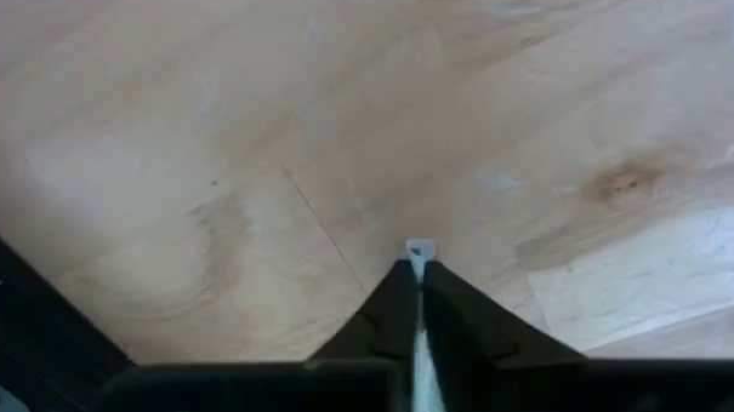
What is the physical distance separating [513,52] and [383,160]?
0.110ft

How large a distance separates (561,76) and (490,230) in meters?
0.04

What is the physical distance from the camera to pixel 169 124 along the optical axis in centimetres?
8.4

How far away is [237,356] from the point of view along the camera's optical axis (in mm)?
118

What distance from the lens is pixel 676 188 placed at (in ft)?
0.29

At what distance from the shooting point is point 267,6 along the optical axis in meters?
0.07

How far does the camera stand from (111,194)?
0.09 meters

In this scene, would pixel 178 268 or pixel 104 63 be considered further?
pixel 178 268

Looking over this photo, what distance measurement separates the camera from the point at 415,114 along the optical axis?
0.266ft

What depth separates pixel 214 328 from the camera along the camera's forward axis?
0.11 meters

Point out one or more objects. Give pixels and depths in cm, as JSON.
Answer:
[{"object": "thin white packet", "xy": [420, 247], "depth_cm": 9.7}]

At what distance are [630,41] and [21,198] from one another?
0.448 ft

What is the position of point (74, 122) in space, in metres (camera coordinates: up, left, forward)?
(0.018, 0.062, 0.085)

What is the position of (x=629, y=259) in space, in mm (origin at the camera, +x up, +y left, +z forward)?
(-14, -66, 97)

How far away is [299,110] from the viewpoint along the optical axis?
0.08 meters
